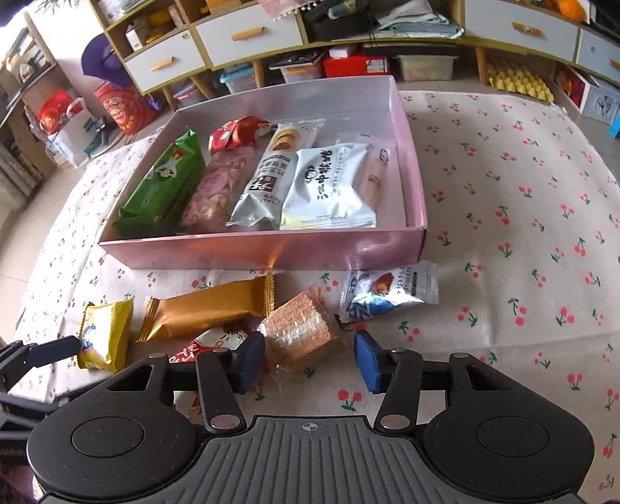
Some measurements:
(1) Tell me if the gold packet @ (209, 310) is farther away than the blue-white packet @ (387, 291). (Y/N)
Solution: Y
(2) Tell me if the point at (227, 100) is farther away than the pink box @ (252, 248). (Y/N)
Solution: Y
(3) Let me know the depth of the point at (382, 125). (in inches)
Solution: 10.1
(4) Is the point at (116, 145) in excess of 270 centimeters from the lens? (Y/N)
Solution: N
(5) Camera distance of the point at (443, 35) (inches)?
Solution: 24.3
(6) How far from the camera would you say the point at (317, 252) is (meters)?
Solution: 0.176
